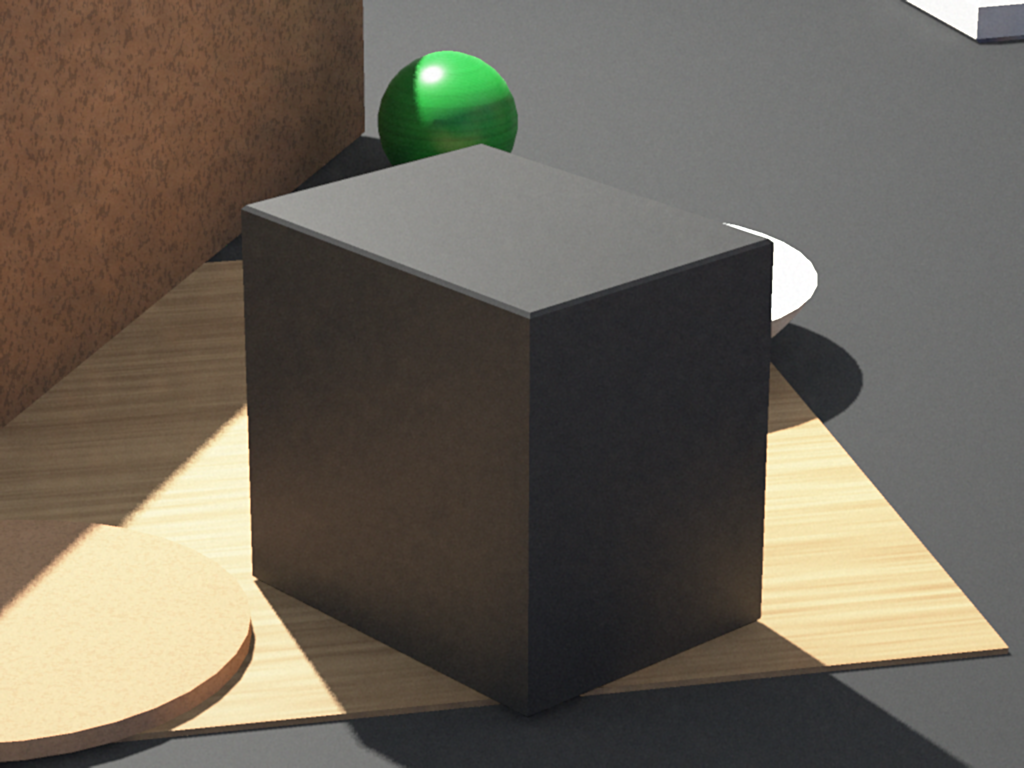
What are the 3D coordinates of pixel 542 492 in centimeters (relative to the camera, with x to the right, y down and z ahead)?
(0.6, 2.0, 56.7)

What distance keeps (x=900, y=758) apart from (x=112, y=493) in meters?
0.198

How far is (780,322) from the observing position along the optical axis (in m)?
0.731

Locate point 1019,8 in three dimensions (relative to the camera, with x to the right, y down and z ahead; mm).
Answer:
(169, -125, 1036)

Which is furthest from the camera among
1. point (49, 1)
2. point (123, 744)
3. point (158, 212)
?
point (158, 212)

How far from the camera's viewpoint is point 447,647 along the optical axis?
0.594 metres

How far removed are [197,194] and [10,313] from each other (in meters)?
0.111

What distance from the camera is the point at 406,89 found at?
866 millimetres

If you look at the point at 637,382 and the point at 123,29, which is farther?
the point at 123,29

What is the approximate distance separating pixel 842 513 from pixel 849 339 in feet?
0.365

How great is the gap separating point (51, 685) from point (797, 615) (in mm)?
150

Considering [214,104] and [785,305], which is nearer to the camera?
[785,305]

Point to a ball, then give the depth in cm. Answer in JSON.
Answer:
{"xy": [445, 108], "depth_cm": 86.0}

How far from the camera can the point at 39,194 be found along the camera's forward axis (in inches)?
28.36

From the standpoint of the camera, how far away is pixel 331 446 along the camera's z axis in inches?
23.88

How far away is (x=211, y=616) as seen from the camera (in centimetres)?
61.3

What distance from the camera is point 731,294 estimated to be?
0.587 metres

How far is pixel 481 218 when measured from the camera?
602mm
